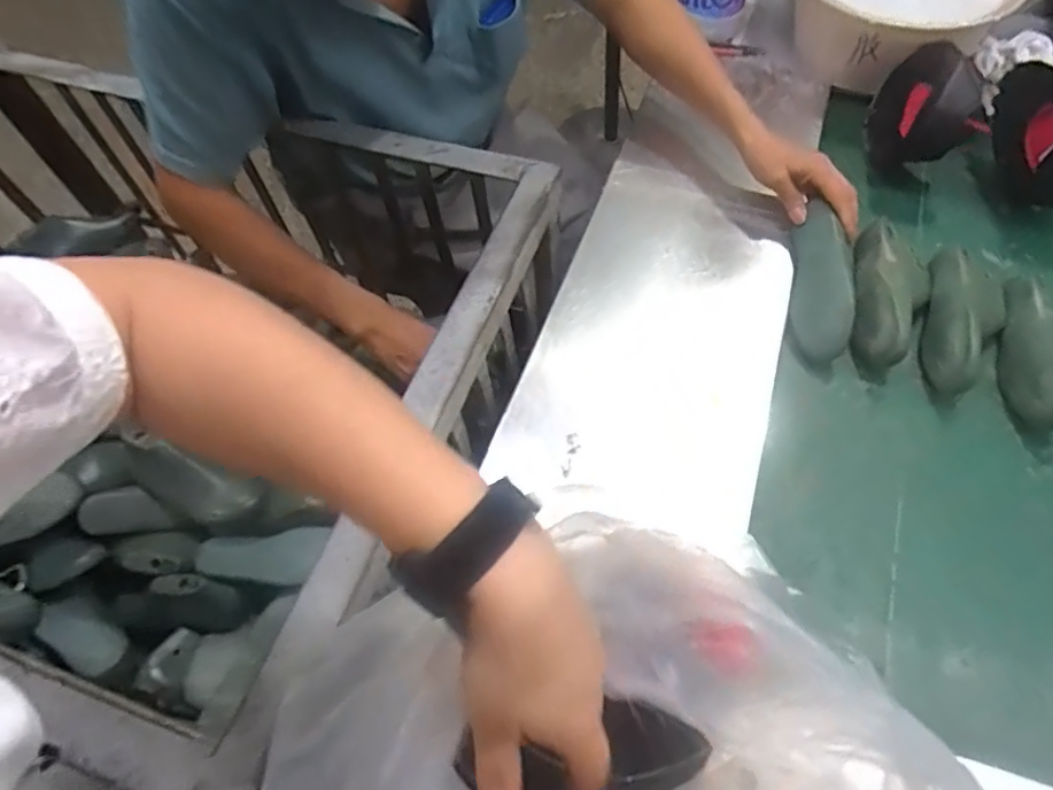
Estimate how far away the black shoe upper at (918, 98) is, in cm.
81.5
